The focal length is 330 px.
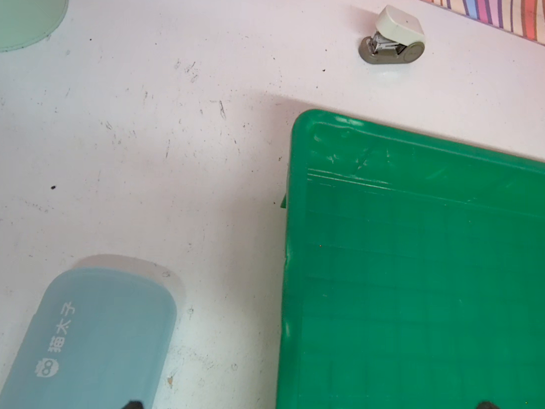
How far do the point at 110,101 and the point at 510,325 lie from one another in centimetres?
37.1

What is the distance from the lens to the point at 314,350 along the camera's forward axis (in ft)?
0.760

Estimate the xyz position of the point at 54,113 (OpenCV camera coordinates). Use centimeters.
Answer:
(-15.7, -6.1, 26.8)

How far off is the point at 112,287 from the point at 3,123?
141 millimetres

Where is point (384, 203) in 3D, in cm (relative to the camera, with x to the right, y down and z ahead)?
(10.0, 0.0, 28.7)

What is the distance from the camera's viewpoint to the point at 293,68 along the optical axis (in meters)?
0.329

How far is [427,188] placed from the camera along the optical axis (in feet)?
0.946

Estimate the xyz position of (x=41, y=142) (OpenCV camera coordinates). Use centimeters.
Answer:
(-16.1, -4.0, 25.8)

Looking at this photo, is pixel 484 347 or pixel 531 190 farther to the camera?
pixel 531 190

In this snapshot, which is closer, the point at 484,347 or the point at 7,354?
the point at 7,354

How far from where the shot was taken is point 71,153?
0.259 metres

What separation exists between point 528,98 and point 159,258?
0.444m

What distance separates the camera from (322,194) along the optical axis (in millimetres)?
280

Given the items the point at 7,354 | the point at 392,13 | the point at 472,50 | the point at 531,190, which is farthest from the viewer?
the point at 472,50

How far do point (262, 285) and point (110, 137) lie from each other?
155 millimetres

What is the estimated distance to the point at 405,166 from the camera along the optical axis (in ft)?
0.871

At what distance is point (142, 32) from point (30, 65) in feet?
0.287

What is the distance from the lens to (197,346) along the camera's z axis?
0.222 meters

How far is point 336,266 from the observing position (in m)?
0.258

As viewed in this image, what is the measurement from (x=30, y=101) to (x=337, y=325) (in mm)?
272

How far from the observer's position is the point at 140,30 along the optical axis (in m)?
0.312

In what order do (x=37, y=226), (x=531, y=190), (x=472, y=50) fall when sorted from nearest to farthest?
1. (x=37, y=226)
2. (x=531, y=190)
3. (x=472, y=50)

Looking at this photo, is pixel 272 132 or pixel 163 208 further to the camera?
pixel 272 132
